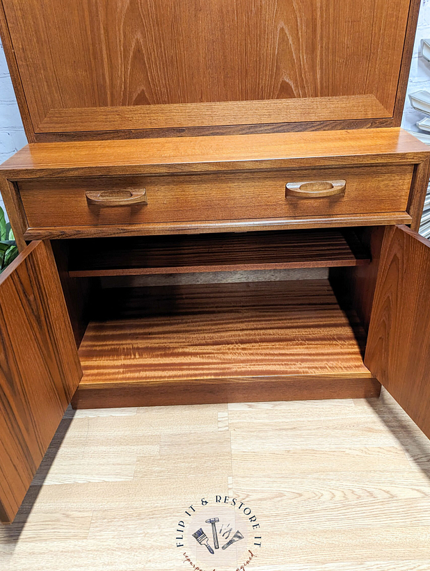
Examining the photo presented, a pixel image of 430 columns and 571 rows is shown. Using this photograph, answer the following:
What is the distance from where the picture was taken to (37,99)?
1.03m

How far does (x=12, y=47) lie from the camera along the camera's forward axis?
3.19 ft

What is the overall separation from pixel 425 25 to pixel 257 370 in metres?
1.12

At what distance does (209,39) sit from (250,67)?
11 cm

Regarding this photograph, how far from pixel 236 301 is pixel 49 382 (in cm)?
67

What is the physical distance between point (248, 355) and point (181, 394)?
222 millimetres

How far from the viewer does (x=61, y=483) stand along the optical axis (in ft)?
3.40

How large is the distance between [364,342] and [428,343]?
1.19 feet

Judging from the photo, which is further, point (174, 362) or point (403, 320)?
point (174, 362)

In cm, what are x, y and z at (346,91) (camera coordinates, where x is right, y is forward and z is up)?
(32, 103, 48)

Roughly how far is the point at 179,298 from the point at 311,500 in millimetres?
747

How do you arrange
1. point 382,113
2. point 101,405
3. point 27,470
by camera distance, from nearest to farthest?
point 27,470
point 382,113
point 101,405

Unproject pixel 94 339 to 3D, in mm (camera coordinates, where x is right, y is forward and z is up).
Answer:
(-370, 1312, -166)

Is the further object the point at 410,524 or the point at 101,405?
the point at 101,405

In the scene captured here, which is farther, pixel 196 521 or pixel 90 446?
pixel 90 446

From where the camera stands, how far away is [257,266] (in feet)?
3.59

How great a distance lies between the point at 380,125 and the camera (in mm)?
1065

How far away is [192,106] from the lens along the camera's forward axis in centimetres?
104

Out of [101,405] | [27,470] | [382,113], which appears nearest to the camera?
[27,470]

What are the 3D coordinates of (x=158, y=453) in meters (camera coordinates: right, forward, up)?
(-0.14, 1.10, -0.43)

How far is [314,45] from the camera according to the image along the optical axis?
3.22 ft

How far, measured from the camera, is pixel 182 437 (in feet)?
3.72

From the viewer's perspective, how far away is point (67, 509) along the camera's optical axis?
979 millimetres
